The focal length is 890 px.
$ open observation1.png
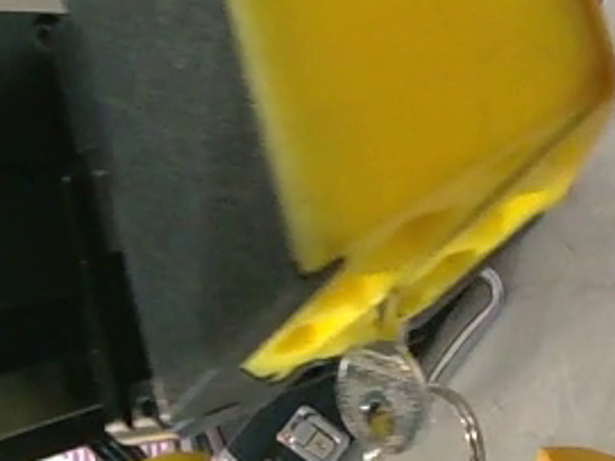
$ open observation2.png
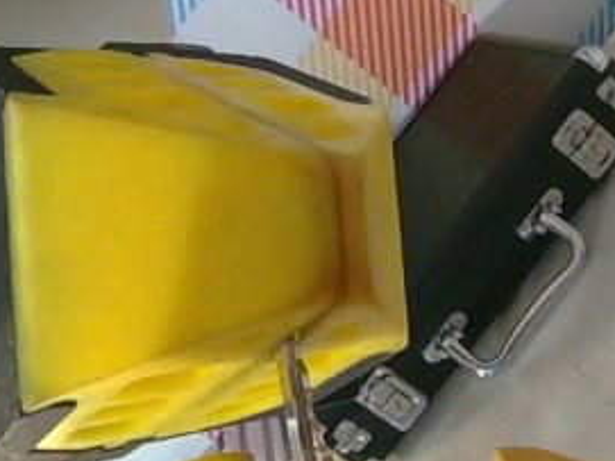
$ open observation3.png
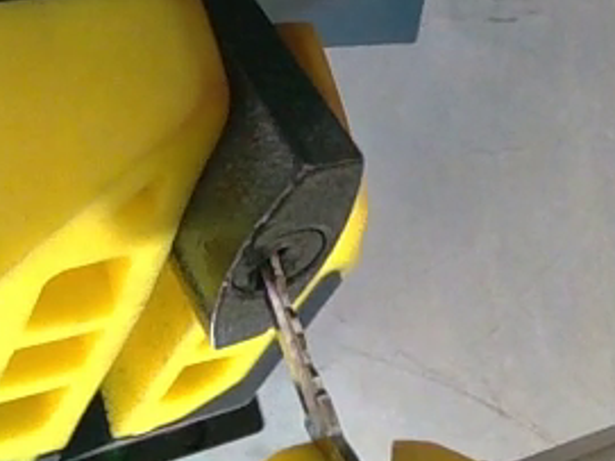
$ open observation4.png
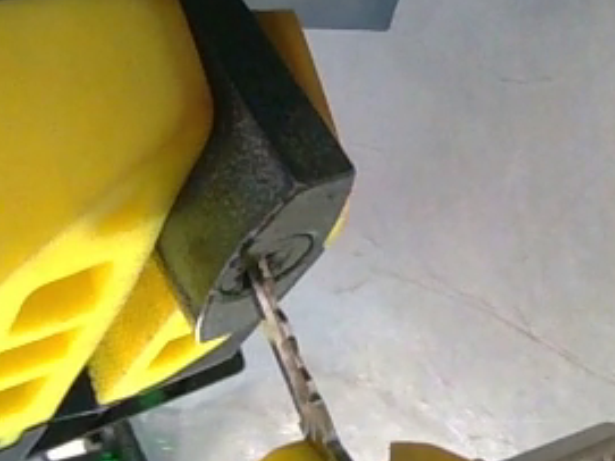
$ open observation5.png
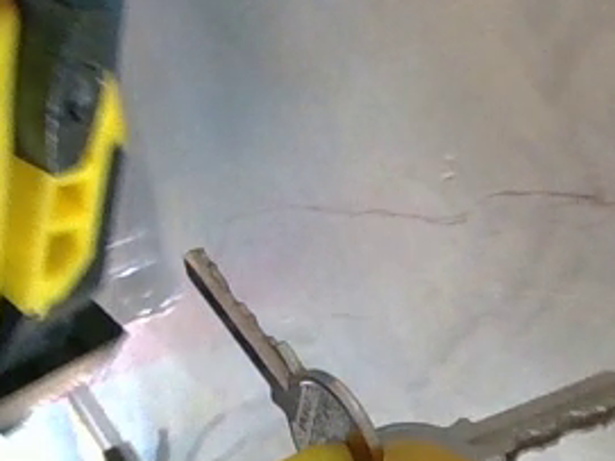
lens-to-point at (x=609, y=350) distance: 13.6 cm.
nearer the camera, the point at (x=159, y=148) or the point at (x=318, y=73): The point at (x=318, y=73).
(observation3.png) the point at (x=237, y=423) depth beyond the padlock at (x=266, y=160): 7.8 cm.
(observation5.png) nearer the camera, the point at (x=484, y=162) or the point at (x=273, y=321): The point at (x=484, y=162).
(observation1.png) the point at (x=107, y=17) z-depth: 11.5 cm.
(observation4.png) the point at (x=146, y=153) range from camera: 8.4 cm.
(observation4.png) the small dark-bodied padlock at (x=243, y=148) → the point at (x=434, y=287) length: 14.4 cm.
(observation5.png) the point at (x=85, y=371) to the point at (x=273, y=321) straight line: 6.7 cm.
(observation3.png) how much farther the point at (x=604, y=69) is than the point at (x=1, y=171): 6.3 cm.
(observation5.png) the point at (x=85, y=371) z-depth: 21.5 cm.
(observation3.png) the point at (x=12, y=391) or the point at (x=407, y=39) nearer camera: The point at (x=12, y=391).
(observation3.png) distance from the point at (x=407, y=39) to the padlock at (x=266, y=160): 11.4 cm.
